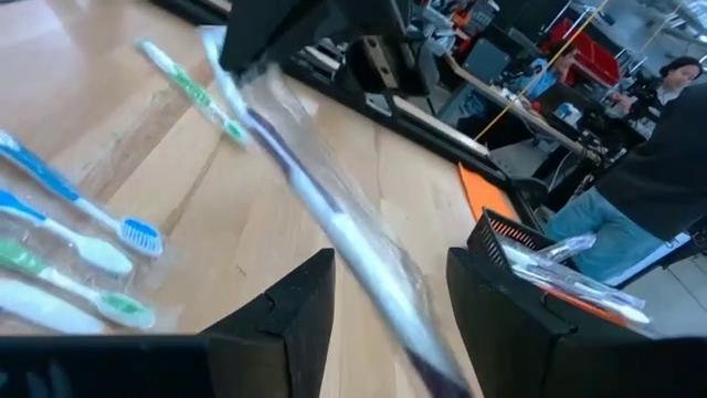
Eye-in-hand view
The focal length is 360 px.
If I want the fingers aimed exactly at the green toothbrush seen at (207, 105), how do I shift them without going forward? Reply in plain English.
Shift it 17.0 cm to the left and 1.7 cm up.
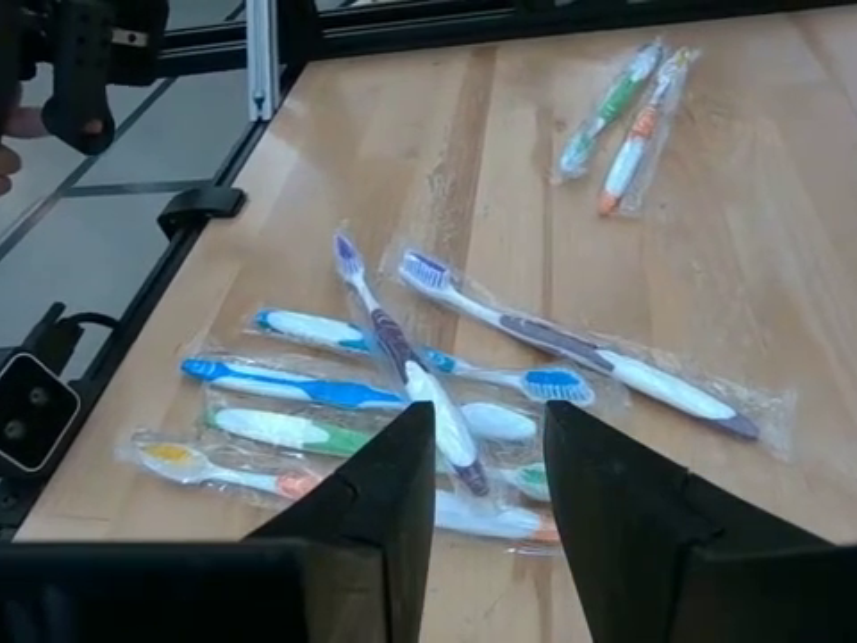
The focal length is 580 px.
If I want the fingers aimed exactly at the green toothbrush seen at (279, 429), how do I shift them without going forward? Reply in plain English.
Shift it 7.9 cm to the left and 8.0 cm down.
